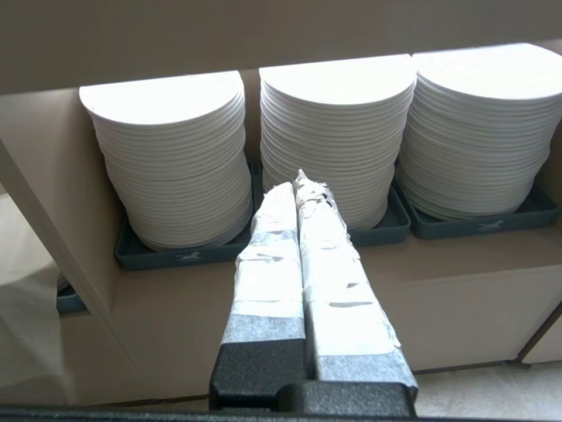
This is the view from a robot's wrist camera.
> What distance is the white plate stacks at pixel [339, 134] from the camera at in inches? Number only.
20.9
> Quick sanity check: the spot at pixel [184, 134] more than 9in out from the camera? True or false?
true
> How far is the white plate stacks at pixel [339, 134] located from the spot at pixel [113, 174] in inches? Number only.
13.7
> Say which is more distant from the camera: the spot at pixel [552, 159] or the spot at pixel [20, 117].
spot at pixel [552, 159]
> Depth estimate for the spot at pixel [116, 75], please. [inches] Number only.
13.2
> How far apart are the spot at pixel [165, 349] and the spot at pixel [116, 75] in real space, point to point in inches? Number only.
20.2
